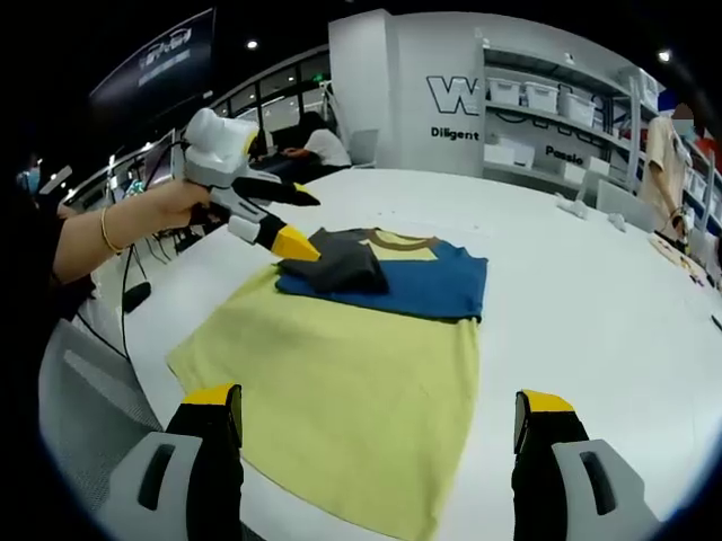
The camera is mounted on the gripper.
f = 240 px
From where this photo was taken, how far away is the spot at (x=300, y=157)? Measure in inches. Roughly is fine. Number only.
76
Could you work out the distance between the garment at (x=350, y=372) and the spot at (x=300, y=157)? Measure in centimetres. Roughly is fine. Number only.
223
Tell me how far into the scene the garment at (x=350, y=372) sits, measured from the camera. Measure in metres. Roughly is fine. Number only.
0.23
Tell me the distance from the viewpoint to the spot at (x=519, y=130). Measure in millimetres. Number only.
1762
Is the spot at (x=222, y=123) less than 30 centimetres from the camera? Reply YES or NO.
YES.
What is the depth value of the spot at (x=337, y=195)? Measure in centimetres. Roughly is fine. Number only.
73
